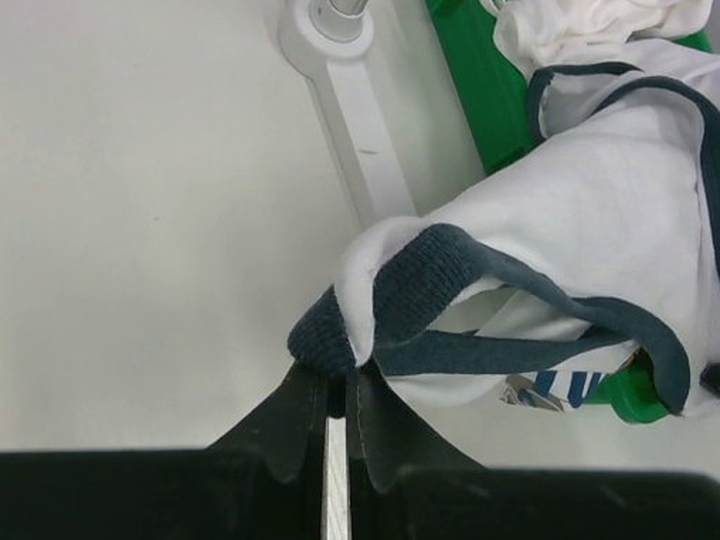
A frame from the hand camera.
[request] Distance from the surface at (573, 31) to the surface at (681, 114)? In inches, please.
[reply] 5.2
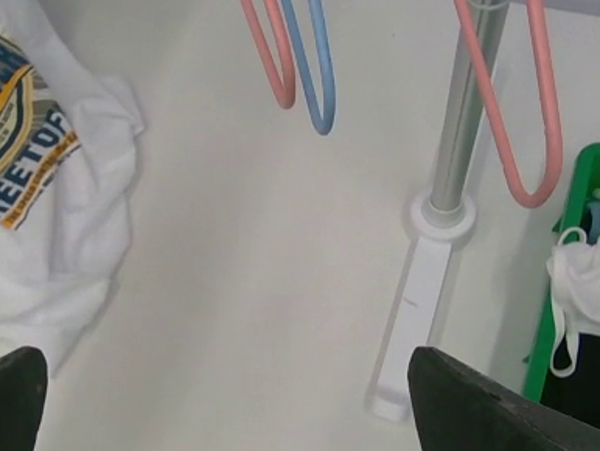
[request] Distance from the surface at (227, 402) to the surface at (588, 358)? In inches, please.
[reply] 11.1
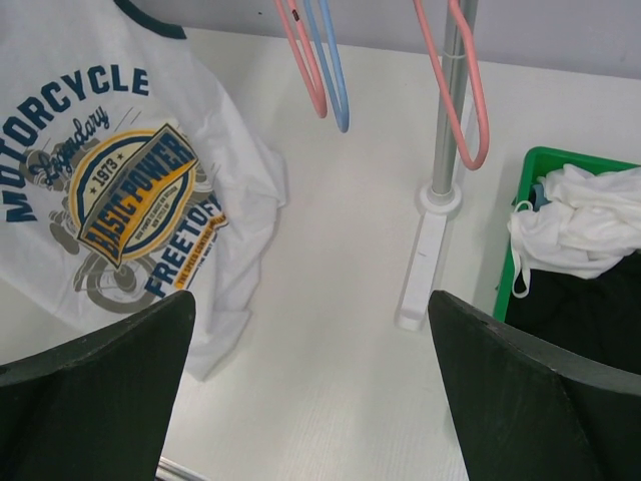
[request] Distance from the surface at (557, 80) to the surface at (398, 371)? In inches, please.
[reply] 20.3
